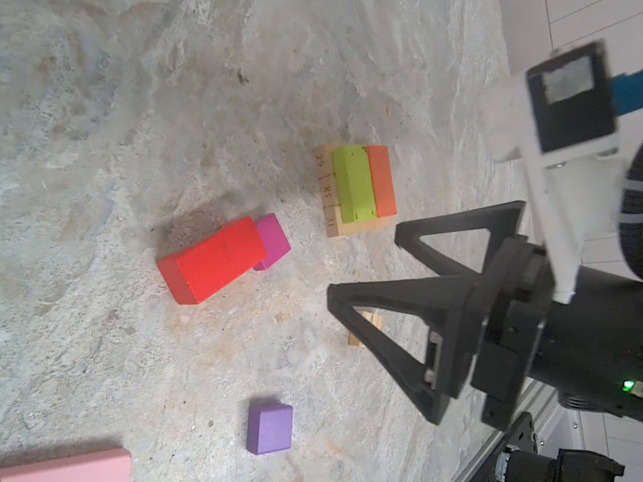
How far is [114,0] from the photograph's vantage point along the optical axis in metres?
0.27

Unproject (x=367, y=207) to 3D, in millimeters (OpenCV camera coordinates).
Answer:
(41, -26, 364)

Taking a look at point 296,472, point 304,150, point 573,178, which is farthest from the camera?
point 304,150

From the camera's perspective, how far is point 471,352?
0.542ft

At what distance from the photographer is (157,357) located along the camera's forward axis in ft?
0.86

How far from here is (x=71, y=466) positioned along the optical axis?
0.21 m

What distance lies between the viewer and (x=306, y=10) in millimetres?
378

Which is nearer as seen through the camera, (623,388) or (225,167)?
(623,388)

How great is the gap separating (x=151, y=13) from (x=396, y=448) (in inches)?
15.76

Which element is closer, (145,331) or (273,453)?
(145,331)

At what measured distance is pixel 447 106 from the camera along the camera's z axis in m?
0.53

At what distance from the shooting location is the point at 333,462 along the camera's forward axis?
1.142 ft

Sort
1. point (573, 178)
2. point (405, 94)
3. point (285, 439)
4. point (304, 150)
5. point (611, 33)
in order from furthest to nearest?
point (611, 33) > point (405, 94) > point (304, 150) > point (285, 439) > point (573, 178)

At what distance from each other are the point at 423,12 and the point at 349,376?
1.337 feet

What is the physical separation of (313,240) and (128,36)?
185mm

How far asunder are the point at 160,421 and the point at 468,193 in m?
0.45

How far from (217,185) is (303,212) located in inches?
3.10

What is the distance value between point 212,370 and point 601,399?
0.23m

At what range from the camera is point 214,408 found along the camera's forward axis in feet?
0.93

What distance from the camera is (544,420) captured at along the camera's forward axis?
63.3 centimetres

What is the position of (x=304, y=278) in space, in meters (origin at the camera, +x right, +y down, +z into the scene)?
(-0.014, 0.032, 0.347)

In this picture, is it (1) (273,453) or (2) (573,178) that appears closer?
(2) (573,178)

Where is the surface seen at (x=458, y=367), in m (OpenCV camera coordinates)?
(0.058, 0.050, 0.169)
